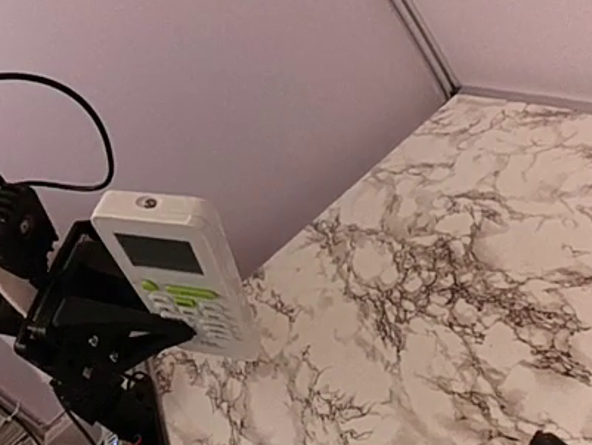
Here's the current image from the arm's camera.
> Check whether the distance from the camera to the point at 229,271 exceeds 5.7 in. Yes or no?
yes
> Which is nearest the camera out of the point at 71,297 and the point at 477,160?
the point at 71,297
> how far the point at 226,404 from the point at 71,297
15.0 in
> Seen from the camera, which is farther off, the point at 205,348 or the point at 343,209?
the point at 343,209
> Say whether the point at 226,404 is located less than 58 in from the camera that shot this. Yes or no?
yes
